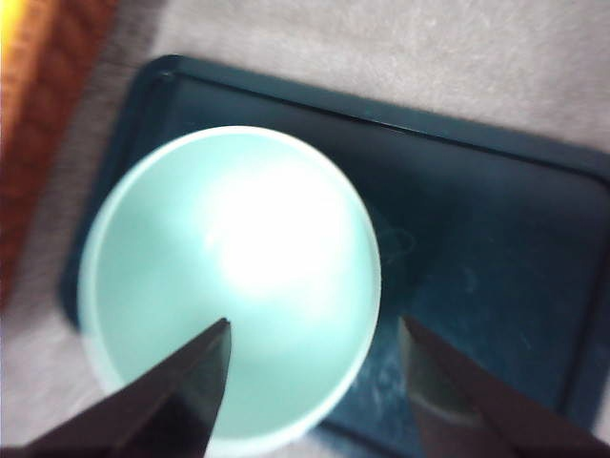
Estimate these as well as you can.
Check which of the spot at [553, 414] and the spot at [10, 347] is farther from the camera. Answer in a sentence.

Checking the spot at [553, 414] against the spot at [10, 347], the farther from the camera turns out to be the spot at [10, 347].

what depth is the spot at [103, 392] at
Answer in a sentence.

The image puts the spot at [103, 392] at a depth of 236 mm.

For this image, determine the depth of the spot at [210, 322]. Answer in a sentence.

Seen from the camera, the spot at [210, 322] lies at a depth of 212 mm.

I want to know how far the spot at [518, 260] is from the camera. Answer in a sentence.

The camera sees the spot at [518, 260] at a depth of 189 mm.

depth from camera for the spot at [437, 107]
Answer in a sentence.

From the look of it, the spot at [437, 107] is 209 mm from the camera.

Estimate how far from the lens the spot at [253, 140] is. Answer in a sentence.

The camera's distance to the spot at [253, 140] comes out to 176 mm.

Find the real distance, not the image one, between the spot at [10, 347] and the spot at [518, 260]. Answer in a sentence.

The spot at [518, 260] lies at a distance from the spot at [10, 347] of about 281 mm.

